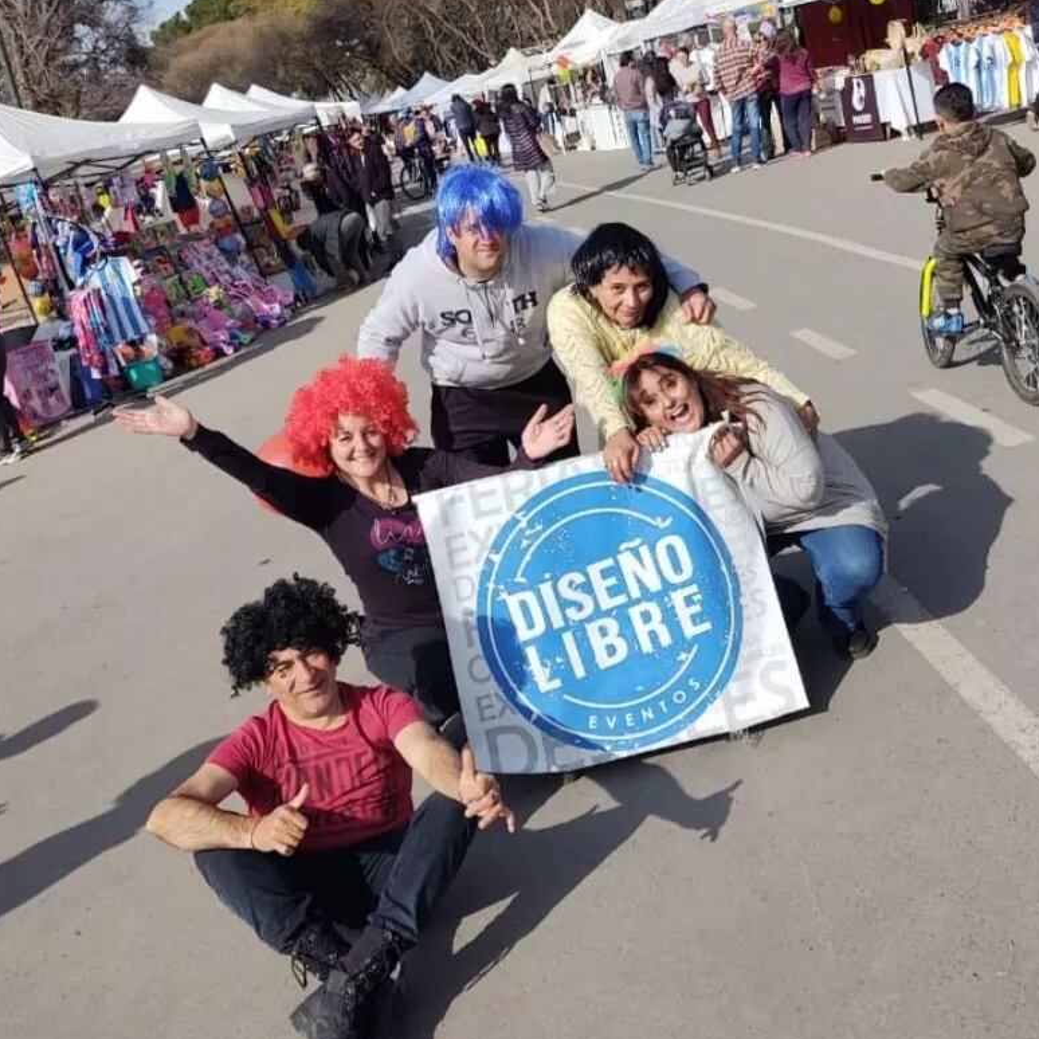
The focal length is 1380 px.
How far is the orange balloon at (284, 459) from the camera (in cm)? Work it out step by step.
Edge pixels: (276, 432), (276, 512)
Real span ≈ 24.9 cm
Span in the image = 512 - 432 = 80 px
Distance = focal length · real span / span in the image = 1380 · 24.9 / 80 = 429.5 cm
